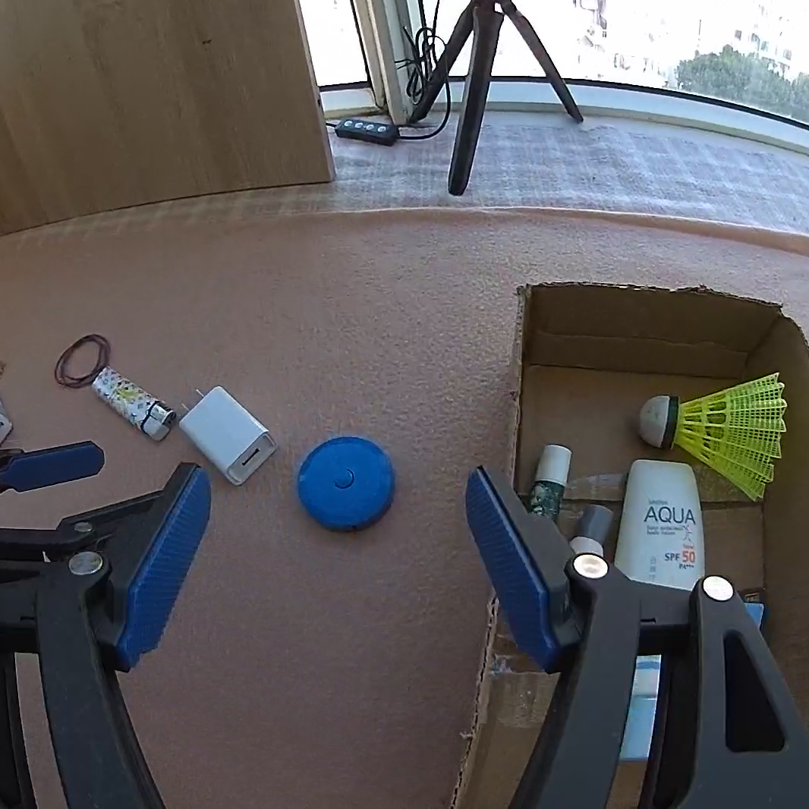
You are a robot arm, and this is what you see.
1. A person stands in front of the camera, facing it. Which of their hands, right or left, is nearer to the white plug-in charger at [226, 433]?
right
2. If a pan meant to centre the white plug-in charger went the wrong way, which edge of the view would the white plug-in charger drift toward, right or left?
left
